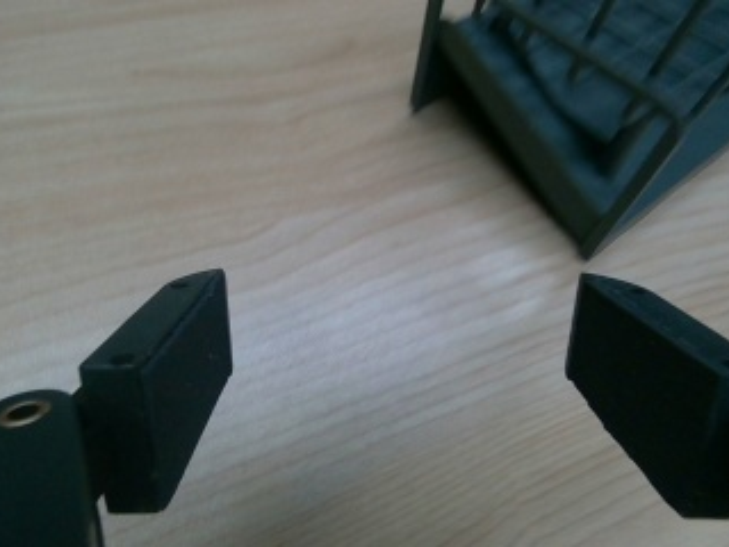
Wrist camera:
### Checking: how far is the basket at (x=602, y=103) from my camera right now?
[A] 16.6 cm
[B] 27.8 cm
A

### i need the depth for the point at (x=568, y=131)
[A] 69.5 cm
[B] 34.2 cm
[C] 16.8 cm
C

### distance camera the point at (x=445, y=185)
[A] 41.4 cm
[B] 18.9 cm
B

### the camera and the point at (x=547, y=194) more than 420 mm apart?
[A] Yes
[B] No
B

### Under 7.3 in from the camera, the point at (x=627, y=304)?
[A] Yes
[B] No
A

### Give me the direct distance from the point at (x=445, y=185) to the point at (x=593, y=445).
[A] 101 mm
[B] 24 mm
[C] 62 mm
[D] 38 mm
A

